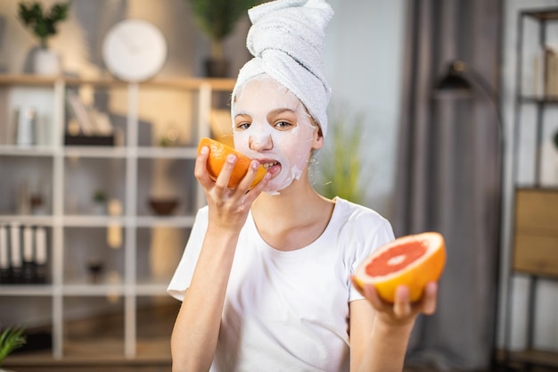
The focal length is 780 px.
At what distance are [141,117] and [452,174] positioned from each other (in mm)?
2160

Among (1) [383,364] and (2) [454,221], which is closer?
(1) [383,364]

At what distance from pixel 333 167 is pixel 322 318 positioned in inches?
123

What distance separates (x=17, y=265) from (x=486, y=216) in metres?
2.64

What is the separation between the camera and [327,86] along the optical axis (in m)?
1.60

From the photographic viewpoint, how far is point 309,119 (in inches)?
62.1

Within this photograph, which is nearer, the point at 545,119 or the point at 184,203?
the point at 545,119

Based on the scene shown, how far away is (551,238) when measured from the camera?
4.00 metres

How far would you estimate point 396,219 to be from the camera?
4.48m

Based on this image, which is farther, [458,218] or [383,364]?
[458,218]

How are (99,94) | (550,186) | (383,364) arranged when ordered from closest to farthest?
(383,364) → (550,186) → (99,94)

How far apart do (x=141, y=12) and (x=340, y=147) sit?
5.65ft

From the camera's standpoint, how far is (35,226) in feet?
14.5

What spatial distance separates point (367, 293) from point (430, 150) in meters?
3.53

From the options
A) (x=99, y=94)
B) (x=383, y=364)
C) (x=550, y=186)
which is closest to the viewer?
(x=383, y=364)

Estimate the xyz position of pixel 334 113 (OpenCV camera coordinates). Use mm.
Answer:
(347, -450, 4875)

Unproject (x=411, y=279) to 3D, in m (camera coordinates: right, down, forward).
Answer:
(0.17, 0.12, 1.03)

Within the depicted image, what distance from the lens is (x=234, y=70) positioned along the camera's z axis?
5250 millimetres

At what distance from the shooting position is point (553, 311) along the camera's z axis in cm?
440

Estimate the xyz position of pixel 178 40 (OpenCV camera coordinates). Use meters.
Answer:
(-0.69, -1.00, 5.39)

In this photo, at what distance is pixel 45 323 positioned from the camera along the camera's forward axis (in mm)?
5008

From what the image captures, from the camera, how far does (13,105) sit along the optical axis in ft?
16.2

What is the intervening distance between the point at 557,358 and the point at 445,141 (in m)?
1.31
